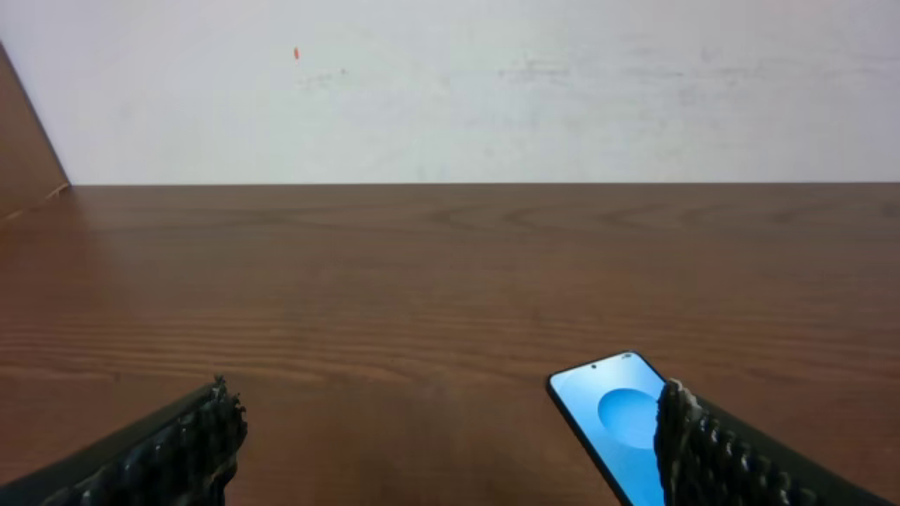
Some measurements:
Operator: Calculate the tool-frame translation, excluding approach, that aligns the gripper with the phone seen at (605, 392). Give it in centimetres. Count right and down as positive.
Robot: 9.9, 14.0
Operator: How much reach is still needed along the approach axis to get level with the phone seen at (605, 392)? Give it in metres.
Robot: 0.156
